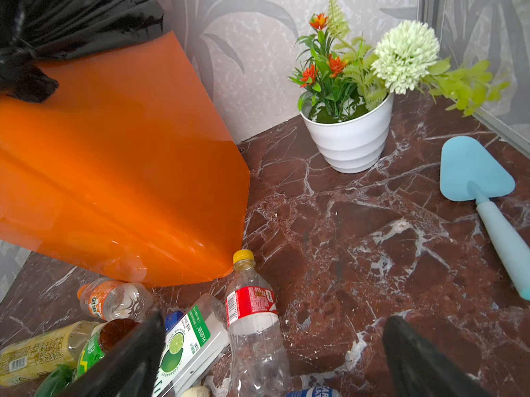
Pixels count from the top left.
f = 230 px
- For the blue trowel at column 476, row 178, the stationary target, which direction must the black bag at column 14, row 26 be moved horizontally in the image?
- Right.
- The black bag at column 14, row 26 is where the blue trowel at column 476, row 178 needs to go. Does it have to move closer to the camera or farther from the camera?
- Closer.
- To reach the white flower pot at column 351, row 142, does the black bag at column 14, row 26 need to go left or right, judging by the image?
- Right.
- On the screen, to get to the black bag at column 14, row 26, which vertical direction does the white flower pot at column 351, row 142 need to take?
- Up.
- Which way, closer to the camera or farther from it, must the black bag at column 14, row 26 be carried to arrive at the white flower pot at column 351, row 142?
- Farther.
